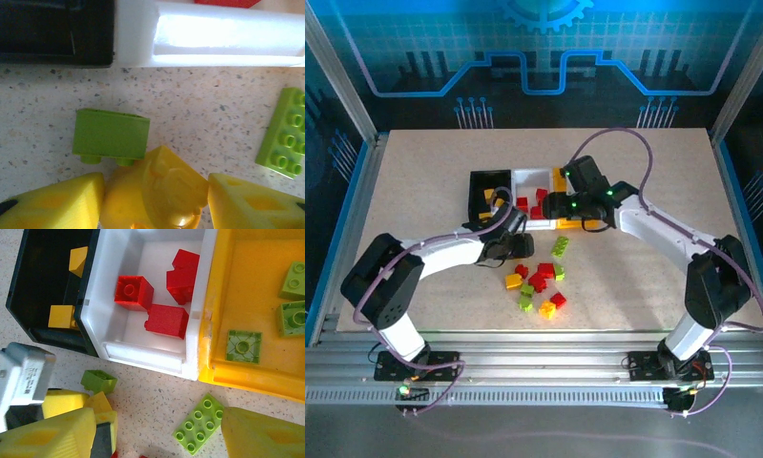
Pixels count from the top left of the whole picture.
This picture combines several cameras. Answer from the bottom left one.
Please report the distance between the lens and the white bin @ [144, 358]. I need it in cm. 21.5 cm
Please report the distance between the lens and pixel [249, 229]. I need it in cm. 20.8 cm
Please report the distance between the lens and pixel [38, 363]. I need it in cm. 14.6 cm
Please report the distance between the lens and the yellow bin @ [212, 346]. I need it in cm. 17.0 cm
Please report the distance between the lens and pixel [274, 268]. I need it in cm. 21.2 cm
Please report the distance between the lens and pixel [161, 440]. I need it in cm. 23.8 cm
